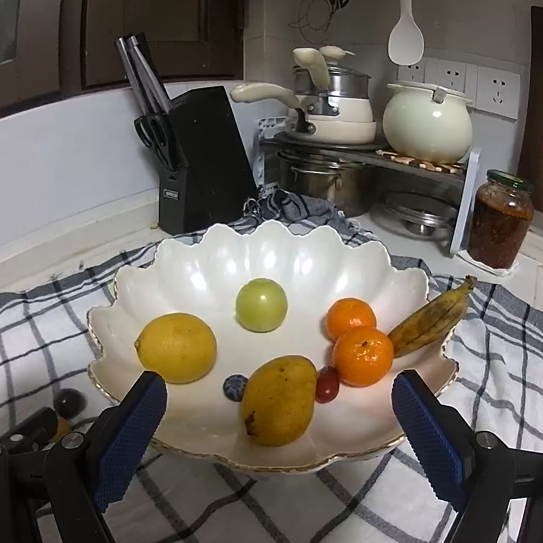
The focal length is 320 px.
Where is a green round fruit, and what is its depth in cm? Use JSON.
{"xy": [261, 304], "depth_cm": 28.0}
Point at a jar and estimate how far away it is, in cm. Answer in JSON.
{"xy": [500, 218], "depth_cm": 38.3}
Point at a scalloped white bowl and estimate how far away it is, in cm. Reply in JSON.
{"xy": [274, 249], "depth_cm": 35.5}
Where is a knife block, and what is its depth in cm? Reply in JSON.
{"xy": [204, 159], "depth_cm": 43.9}
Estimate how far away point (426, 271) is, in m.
0.367
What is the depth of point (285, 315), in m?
0.319
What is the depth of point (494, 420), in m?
0.204
